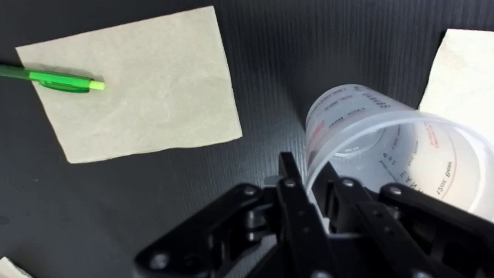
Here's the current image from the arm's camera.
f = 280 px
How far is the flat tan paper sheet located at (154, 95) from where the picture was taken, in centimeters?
23.3 centimeters.
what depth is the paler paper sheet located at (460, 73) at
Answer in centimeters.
21.1 centimeters.
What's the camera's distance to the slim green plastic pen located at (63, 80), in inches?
8.9 inches.
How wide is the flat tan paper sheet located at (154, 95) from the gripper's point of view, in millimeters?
106 millimeters.
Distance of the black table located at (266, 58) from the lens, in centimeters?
21.5 centimeters.
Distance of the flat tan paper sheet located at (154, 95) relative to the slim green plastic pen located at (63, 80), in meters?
0.071 meters.
